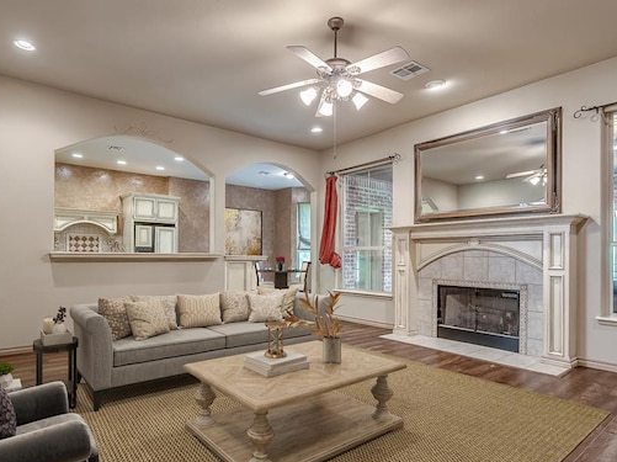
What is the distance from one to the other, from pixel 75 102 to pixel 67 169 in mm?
3633

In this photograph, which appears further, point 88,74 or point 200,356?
point 88,74

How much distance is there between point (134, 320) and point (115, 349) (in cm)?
36

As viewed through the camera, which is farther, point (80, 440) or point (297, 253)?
point (297, 253)

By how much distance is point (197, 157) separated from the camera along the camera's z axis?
18.4 ft

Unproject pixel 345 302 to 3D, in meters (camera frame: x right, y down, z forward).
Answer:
(0.62, 1.23, 6.63)

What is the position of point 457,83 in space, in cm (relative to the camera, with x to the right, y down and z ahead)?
(164, -163, 455)

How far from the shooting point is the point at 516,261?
4612mm

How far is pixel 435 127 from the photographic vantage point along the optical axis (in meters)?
5.50

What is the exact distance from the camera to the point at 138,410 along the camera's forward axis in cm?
269

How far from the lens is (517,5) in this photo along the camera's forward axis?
10.4 ft

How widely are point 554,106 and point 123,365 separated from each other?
4927 millimetres

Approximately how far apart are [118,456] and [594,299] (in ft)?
14.7

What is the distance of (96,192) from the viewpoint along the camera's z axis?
7.91 metres

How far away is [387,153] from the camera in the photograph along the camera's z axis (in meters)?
6.10

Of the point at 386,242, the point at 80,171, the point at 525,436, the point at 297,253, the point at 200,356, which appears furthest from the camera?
the point at 297,253

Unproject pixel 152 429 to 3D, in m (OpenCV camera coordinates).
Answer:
(-1.03, 1.30, 2.40)

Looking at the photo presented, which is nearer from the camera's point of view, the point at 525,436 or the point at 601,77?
the point at 525,436

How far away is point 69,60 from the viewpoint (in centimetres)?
383

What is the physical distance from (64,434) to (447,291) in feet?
16.1

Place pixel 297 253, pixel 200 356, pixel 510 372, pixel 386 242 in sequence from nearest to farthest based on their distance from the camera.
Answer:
1. pixel 200 356
2. pixel 510 372
3. pixel 386 242
4. pixel 297 253

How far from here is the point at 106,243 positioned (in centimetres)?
797

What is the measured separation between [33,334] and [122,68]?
122 inches
